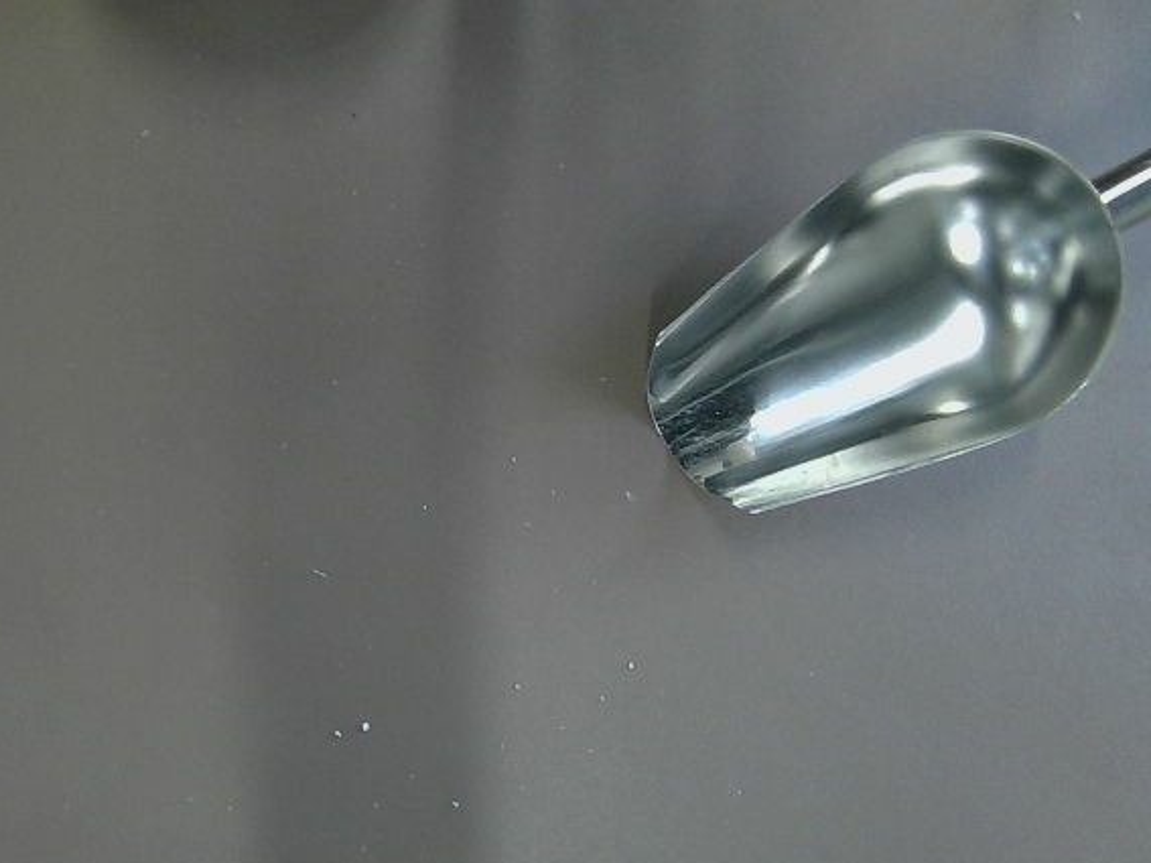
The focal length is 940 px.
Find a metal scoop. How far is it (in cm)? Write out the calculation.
Position in the image: (890, 325)
Opposite edges: (841, 184), (993, 443)
Span in the image = sqrt((993 - 841)^2 + (443 - 184)^2) = 300 px
True span: about 9.9 cm
Distance = focal length * true span / span in the image = 940 * 9.9 / 300 = 31.0 cm
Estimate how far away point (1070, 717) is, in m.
0.336
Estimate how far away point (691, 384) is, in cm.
32.7
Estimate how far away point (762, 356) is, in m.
0.316
